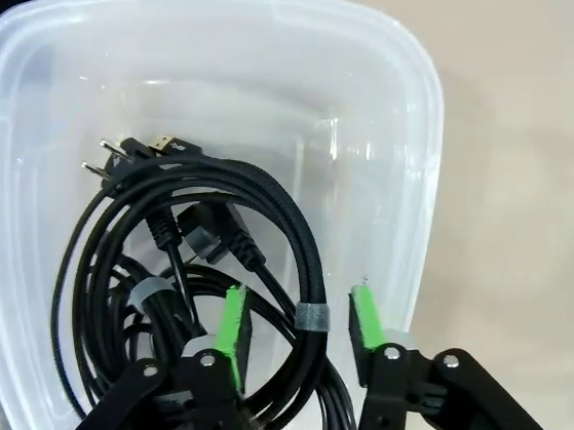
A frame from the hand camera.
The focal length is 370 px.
Q: distance between the spot at (44, 29) and the spot at (408, 266)?
a) 7.1 inches
b) 1.7 inches
c) 3.5 inches
d) 14.4 inches
Answer: a
If you measured straight from the spot at (556, 142) to the spot at (539, 383) with a ruler, what would you get?
a) 35.2 inches
b) 69.3 inches
c) 17.9 inches
d) 9.1 inches
Answer: d
Range to the spot at (408, 266)?
a) 14.9 inches
b) 5.2 inches
c) 8.8 inches
Answer: b
the camera and the spot at (538, 102) less than 19 inches apart?
a) No
b) Yes
Answer: b
What depth does the camera see the spot at (556, 142) at?
a) 8.9 inches
b) 4.4 inches
Answer: a
Figure out whether the spot at (44, 279) or the spot at (44, 29) is nearer the camera.
a) the spot at (44, 29)
b) the spot at (44, 279)
Answer: a
